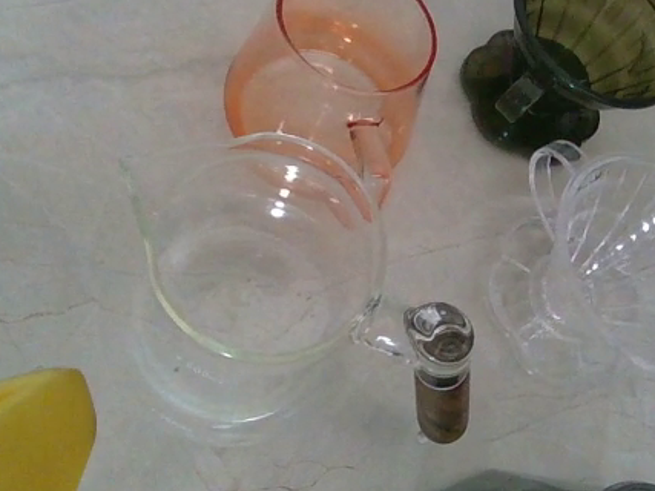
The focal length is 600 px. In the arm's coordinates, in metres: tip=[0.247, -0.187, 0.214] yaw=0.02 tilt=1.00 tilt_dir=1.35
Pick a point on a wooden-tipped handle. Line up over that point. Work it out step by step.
Wooden-tipped handle: at (441, 387)
Going straight down, the gripper lands at: (230, 467)
Offset right in the picture: about 0.058 m
Offset up in the picture: about 0.022 m
Picture right, in the arm's axes = (cos(yaw), sin(yaw)) = (cos(0.02), sin(0.02)) = (1.000, 0.020)
Picture up, in the arm's axes = (-sin(yaw), cos(yaw)) = (-0.020, 1.000)
Move = offset right * picture right + offset up * picture up = 0.058 * (1.000, 0.020) + 0.022 * (-0.020, 1.000) = (0.058, 0.023) m
Target = tip + move = (0.247, -0.187) + (0.058, 0.023) = (0.305, -0.164) m
Length of the move = sqrt(0.058^2 + 0.023^2) = 0.062 m
Lined up already (within 0.02 m)? 0.062 >= 0.02, so no
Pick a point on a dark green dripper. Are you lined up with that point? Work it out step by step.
Dark green dripper: at (594, 34)
Going straight down, the gripper lands at: (230, 467)
Offset right in the picture: about 0.185 m
Offset up in the picture: about 0.240 m
Picture right, in the arm's axes = (cos(yaw), sin(yaw)) = (cos(0.02), sin(0.02)) = (1.000, 0.020)
Picture up, in the arm's axes = (-sin(yaw), cos(yaw)) = (-0.020, 1.000)
Move = offset right * picture right + offset up * picture up = 0.185 * (1.000, 0.020) + 0.240 * (-0.020, 1.000) = (0.180, 0.244) m
Target = tip + move = (0.247, -0.187) + (0.180, 0.244) = (0.427, 0.057) m
Length of the move = sqrt(0.180^2 + 0.244^2) = 0.303 m
Lined up (within 0.02 m)? 0.303 >= 0.02, so no
